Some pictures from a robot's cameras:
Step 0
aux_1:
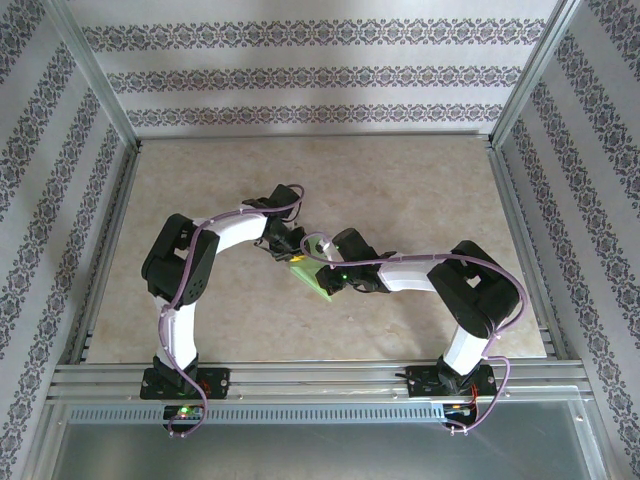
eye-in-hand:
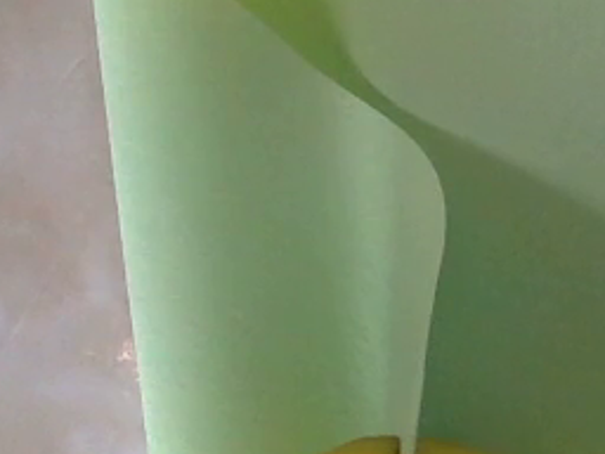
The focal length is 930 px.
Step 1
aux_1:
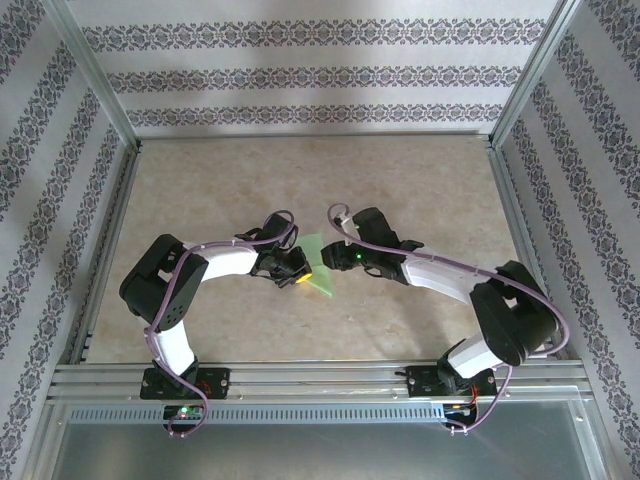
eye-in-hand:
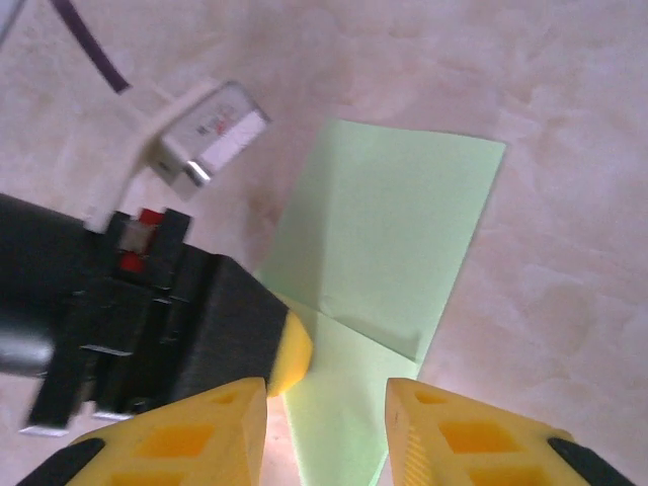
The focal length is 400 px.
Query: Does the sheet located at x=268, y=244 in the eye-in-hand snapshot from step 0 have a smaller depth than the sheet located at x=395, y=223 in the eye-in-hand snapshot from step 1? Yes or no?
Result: yes
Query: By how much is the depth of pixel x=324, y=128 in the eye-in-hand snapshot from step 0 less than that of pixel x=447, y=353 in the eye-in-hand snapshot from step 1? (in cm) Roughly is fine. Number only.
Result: 6
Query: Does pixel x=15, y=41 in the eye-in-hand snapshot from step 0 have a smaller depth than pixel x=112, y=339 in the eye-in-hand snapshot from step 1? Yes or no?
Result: no
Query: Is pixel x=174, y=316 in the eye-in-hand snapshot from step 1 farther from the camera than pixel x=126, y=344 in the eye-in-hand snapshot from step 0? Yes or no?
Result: yes
